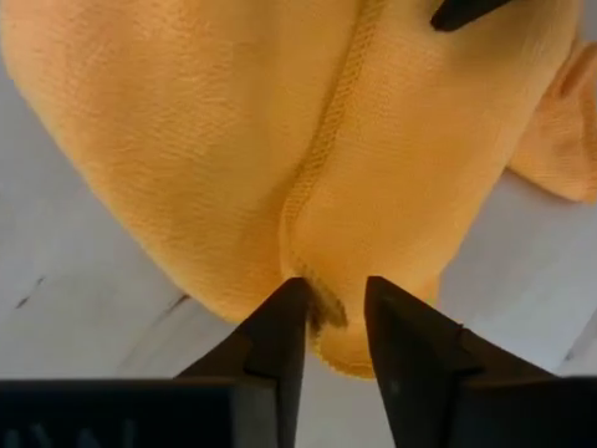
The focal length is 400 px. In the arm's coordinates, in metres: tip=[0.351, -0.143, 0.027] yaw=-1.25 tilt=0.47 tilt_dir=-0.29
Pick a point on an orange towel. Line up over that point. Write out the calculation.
Orange towel: pixel (290, 132)
Going straight down, the gripper lands at: (329, 296)
Error right in the picture ≈ -0.010 m
Error up in the picture ≈ 0.047 m
Picture right, in the arm's axes = (cos(yaw), sin(yaw)) = (cos(-1.25), sin(-1.25)) = (0.315, -0.949)
Picture up, in the arm's axes = (-sin(yaw), cos(yaw)) = (0.949, 0.315)
Move = error right * picture right + error up * picture up = -0.010 * (0.315, -0.949) + 0.047 * (0.949, 0.315) = (0.041, 0.024) m
New position = tip + move = (0.351, -0.143) + (0.041, 0.024) = (0.392, -0.119) m
Length of the move = sqrt(0.041^2 + 0.024^2) = 0.048 m
Lined up before moving (within 0.02 m)? 0.048 >= 0.02, so no
